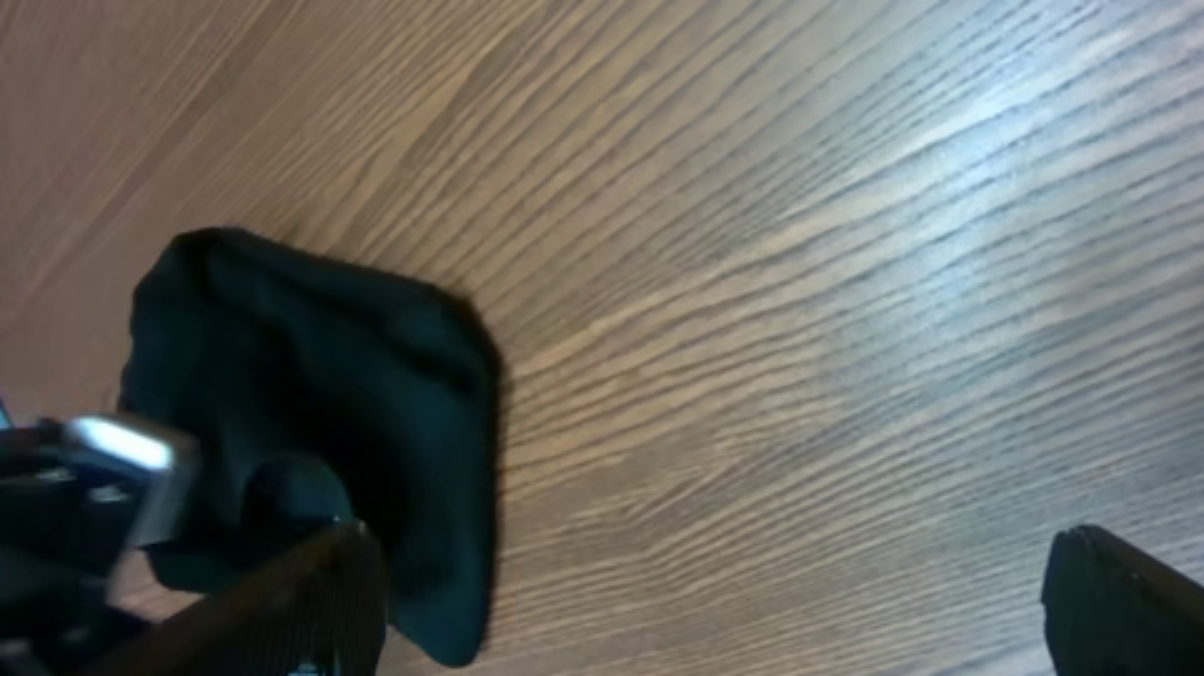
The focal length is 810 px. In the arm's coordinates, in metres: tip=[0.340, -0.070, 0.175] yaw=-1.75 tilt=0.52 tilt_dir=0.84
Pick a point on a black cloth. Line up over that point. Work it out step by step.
Black cloth: at (311, 359)
Where the gripper would land: (972, 295)
Offset right in the picture ~ -0.301 m
Offset up in the picture ~ -0.056 m
Picture right, in the arm's axes = (cos(yaw), sin(yaw)) = (cos(-1.75), sin(-1.75)) = (-0.178, -0.984)
Picture up, in the arm's axes = (-sin(yaw), cos(yaw)) = (0.984, -0.178)
Move = offset right * picture right + offset up * picture up = -0.301 * (-0.178, -0.984) + (-0.056) * (0.984, -0.178) = (-0.002, 0.306) m
Goal = tip + move = (0.340, -0.070) + (-0.002, 0.306) = (0.338, 0.236) m
Distance to move = sqrt((-0.002)**2 + 0.306**2) = 0.306 m
Lined up before the move (within 0.02 m)? 0.306 >= 0.02, so no
